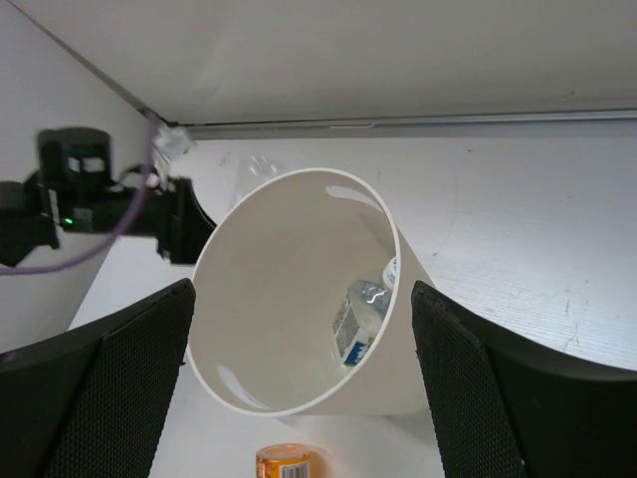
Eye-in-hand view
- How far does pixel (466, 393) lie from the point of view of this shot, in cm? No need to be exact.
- 9 cm
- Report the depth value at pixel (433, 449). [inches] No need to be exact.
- 16 in
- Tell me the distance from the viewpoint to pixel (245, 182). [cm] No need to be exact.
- 76 cm
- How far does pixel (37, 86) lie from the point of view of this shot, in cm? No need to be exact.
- 82 cm
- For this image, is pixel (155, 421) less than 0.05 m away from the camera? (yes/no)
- No
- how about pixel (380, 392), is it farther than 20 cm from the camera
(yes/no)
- Yes
